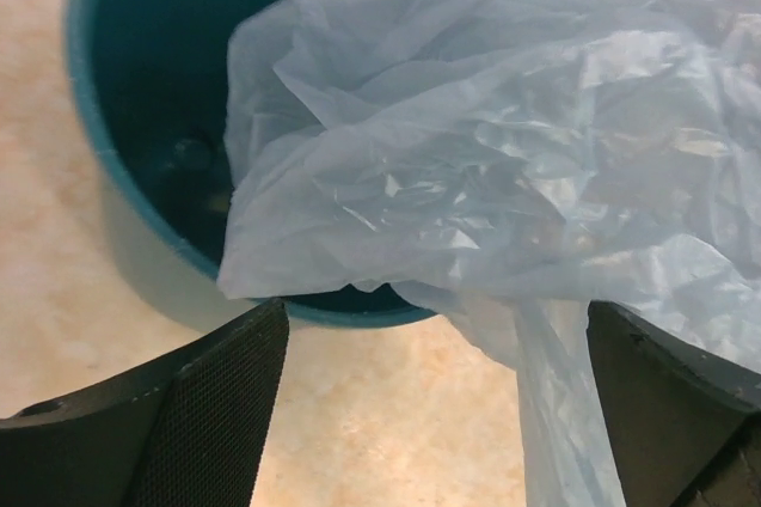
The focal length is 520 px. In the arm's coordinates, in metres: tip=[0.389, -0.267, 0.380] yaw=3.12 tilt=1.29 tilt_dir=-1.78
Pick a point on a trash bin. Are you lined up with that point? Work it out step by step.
Trash bin: pixel (155, 14)
Where the gripper would land if lowered straight down: (203, 398)
Gap right in the image ≈ -0.092 m
Gap up in the image ≈ 0.177 m
Image right, in the arm's axes = (cos(yaw), sin(yaw)) = (cos(3.12), sin(3.12)) = (-1.000, 0.022)
Image up, in the arm's axes = (-sin(yaw), cos(yaw)) = (-0.022, -1.000)
Move = gap right × image right + gap up × image up = -0.092 × (-1.000, 0.022) + 0.177 × (-0.022, -1.000) = (0.088, -0.179) m
New position = tip + move = (0.389, -0.267) + (0.088, -0.179) = (0.477, -0.446) m
Distance to move = √(0.088² + (-0.179)²) = 0.199 m
Lined up (within 0.02 m)? 0.199 ≥ 0.02, so no
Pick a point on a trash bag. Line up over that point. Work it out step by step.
Trash bag: pixel (448, 190)
Where the gripper would land if lowered straight down: (203, 398)
Gap right in the image ≈ -0.002 m
Gap up in the image ≈ 0.036 m
Image right, in the arm's axes = (cos(yaw), sin(yaw)) = (cos(3.12), sin(3.12)) = (-1.000, 0.022)
Image up, in the arm's axes = (-sin(yaw), cos(yaw)) = (-0.022, -1.000)
Move = gap right × image right + gap up × image up = -0.002 × (-1.000, 0.022) + 0.036 × (-0.022, -1.000) = (0.001, -0.036) m
New position = tip + move = (0.389, -0.267) + (0.001, -0.036) = (0.390, -0.303) m
Distance to move = √(0.001² + (-0.036)²) = 0.036 m
Lined up before the move (within 0.02 m)? 0.036 ≥ 0.02, so no
